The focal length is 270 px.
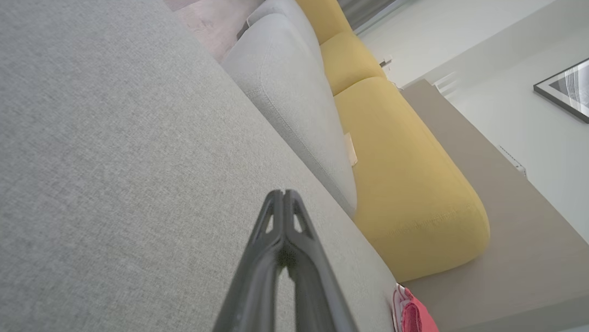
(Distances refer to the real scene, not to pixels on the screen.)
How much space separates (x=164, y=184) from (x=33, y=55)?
111mm

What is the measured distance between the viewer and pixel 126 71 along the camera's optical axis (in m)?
0.210

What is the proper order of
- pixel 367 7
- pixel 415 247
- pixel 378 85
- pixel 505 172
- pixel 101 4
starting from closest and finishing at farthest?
pixel 101 4 < pixel 415 247 < pixel 505 172 < pixel 378 85 < pixel 367 7

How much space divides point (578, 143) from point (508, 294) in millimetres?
948

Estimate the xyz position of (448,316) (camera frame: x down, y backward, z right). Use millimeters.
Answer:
(488, -849, 498)

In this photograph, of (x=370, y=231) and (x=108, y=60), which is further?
(x=370, y=231)

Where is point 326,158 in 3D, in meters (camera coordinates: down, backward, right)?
(-0.021, -0.775, 0.092)

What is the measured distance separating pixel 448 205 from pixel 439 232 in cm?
8.5

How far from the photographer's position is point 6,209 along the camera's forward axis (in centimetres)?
11.0

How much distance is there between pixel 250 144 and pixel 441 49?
85.17 inches

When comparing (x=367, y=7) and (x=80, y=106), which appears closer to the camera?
(x=80, y=106)

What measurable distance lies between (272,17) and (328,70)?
2.596 ft

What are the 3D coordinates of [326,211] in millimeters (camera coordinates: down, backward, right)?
(76, -447, 54)

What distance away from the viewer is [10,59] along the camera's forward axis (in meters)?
0.138

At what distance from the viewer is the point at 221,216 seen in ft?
0.734

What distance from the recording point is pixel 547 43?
5.753 ft

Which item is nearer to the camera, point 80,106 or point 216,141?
point 80,106

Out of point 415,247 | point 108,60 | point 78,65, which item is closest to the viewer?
point 78,65

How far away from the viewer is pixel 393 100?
1367 mm

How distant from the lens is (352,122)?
54.85 inches

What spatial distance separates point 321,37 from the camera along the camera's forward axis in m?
2.710

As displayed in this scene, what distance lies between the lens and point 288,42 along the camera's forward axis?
42.14 inches

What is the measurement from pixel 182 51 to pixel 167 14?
7.1cm
